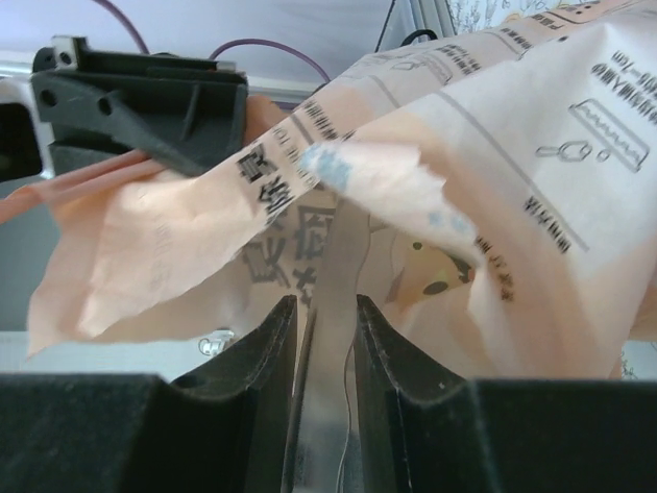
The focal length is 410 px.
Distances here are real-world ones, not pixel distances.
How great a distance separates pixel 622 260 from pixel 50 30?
0.778m

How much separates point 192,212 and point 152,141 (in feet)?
0.155

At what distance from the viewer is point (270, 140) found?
0.137m

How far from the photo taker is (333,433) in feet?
0.392

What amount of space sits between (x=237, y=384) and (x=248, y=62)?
2.291 ft

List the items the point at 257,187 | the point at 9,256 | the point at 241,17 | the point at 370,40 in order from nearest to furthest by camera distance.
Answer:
the point at 257,187 < the point at 241,17 < the point at 370,40 < the point at 9,256

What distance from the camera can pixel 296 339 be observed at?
128 millimetres

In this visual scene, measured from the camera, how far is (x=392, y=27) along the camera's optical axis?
59.8 cm

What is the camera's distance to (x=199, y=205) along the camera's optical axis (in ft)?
0.471

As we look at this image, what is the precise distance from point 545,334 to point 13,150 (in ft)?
0.881

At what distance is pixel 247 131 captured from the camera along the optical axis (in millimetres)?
197

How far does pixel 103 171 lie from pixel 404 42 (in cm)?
44.8

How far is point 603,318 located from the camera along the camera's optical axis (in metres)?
0.104

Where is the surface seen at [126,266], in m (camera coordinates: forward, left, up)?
(0.148, 0.073, -0.007)

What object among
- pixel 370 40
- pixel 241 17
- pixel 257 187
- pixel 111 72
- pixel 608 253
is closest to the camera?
pixel 608 253

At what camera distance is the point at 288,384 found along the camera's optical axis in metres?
0.108

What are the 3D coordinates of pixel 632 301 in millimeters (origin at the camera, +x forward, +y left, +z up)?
(102, -77, -14)

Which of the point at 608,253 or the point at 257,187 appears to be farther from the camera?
the point at 257,187

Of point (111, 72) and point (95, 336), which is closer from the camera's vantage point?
point (95, 336)

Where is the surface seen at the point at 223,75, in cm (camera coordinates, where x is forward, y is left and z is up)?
(21.5, 5.5, 9.0)

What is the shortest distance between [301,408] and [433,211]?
0.069 meters

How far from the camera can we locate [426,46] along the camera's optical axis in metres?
0.177

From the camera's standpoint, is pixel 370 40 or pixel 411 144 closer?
pixel 411 144
